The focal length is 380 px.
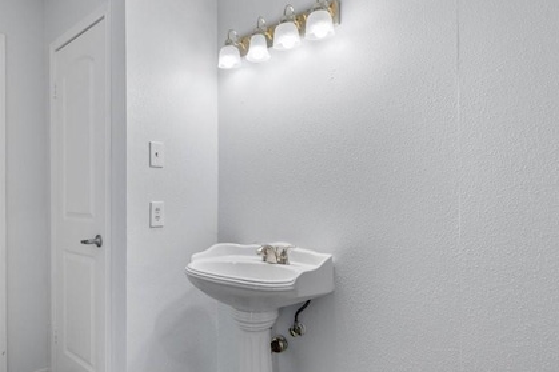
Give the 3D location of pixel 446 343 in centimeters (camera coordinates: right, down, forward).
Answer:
(57, 55, 142)

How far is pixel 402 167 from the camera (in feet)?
4.98

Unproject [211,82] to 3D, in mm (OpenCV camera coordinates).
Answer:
(-380, -569, 2062)

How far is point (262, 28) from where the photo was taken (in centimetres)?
182

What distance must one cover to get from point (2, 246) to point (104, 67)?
3.76 ft

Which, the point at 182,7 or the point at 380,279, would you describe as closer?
the point at 380,279

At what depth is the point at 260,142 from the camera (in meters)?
1.91

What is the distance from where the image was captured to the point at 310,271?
147 cm

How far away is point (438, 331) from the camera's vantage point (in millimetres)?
1438

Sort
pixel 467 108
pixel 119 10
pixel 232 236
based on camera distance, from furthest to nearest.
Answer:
1. pixel 232 236
2. pixel 119 10
3. pixel 467 108

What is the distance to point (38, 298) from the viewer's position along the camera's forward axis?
82.1 inches

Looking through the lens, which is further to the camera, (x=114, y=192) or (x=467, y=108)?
(x=114, y=192)

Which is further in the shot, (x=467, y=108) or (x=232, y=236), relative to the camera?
(x=232, y=236)

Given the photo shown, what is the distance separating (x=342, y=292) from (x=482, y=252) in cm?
54

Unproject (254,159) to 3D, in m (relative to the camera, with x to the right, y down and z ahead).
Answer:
(-0.14, -0.13, 1.93)

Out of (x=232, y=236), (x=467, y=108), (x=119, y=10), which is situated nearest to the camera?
(x=467, y=108)

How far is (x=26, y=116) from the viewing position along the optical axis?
6.72ft

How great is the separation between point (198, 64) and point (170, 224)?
2.82 ft

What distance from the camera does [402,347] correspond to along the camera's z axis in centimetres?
151

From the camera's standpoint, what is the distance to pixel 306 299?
150 cm

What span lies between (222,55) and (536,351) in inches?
66.5

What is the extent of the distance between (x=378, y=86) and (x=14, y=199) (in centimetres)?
198

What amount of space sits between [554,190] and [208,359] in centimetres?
170
